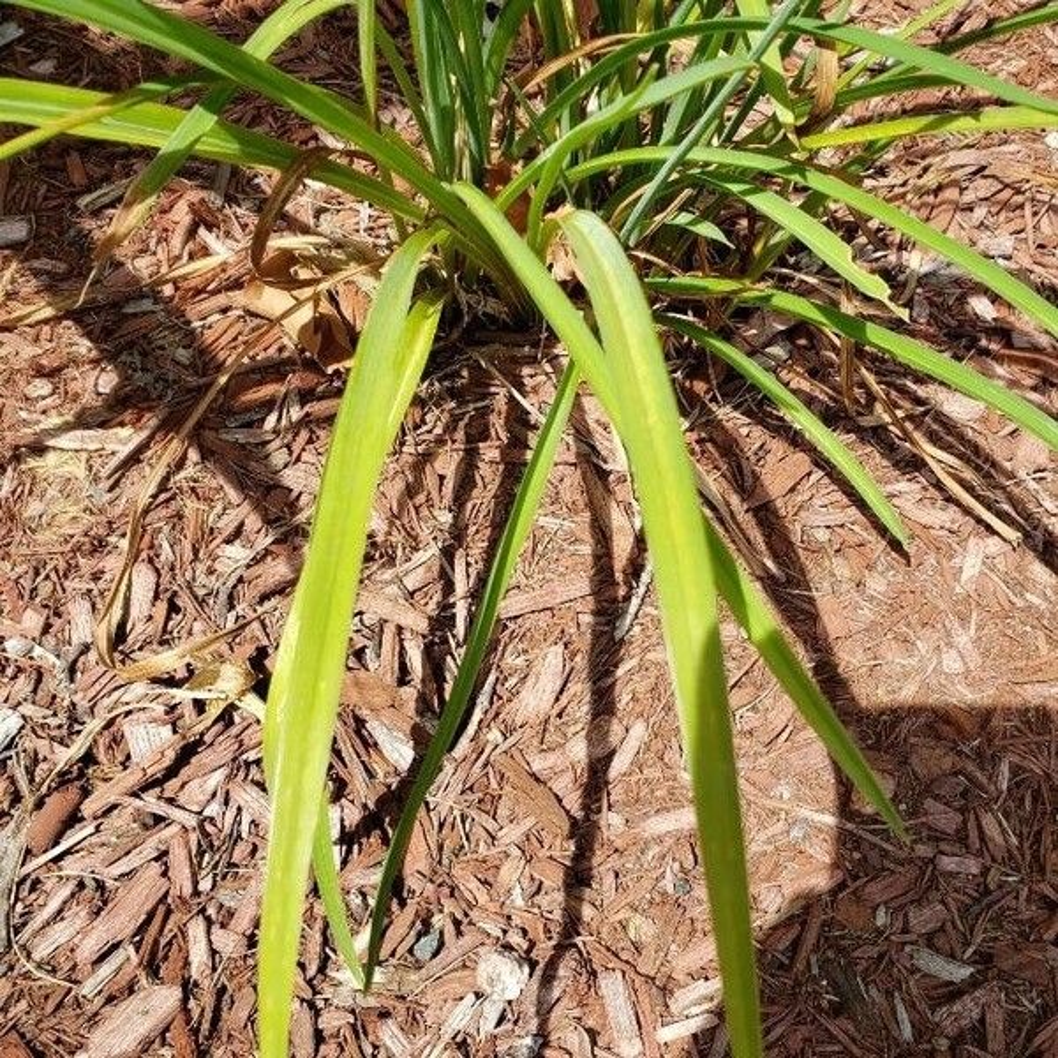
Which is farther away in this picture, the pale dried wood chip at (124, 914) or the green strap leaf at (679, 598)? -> The pale dried wood chip
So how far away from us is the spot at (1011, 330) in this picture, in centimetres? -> 89.5 cm
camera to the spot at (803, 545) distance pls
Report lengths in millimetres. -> 832 mm
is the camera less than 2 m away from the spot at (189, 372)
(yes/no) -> Yes
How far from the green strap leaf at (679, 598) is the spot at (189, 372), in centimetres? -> 37.6 cm
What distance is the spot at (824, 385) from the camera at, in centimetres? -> 87.1 cm
